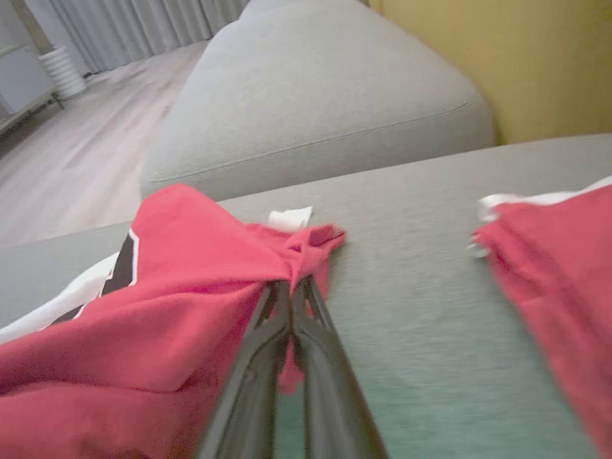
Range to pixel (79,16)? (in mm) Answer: 2861
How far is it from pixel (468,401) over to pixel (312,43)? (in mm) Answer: 721
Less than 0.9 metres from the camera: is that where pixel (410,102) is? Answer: Yes
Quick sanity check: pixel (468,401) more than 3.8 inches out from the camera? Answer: Yes
